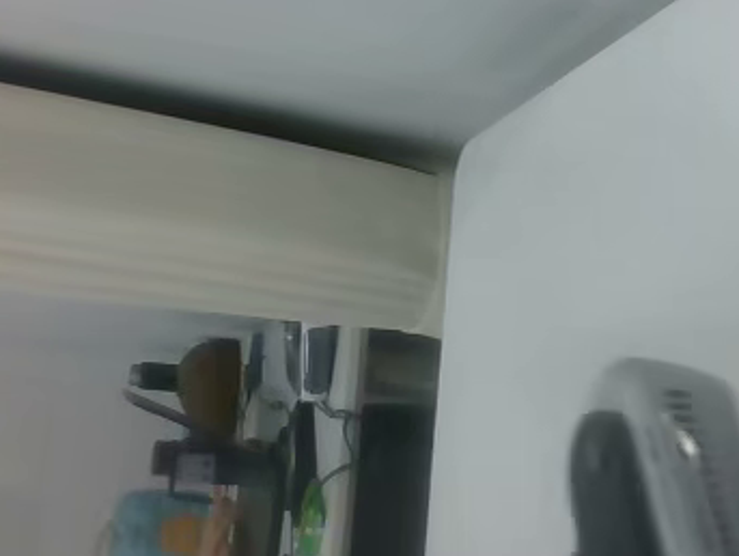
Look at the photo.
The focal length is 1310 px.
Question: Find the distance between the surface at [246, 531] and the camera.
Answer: Close to 2646 mm.

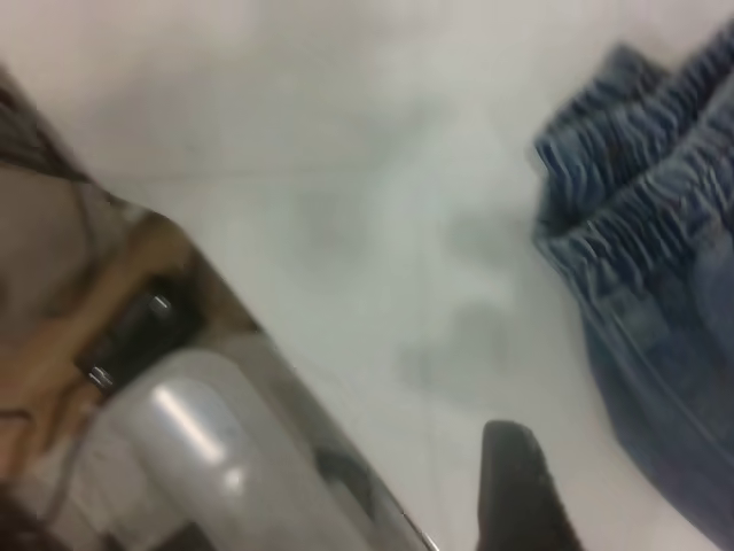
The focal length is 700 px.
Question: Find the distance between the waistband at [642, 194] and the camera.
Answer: Close to 339 mm.

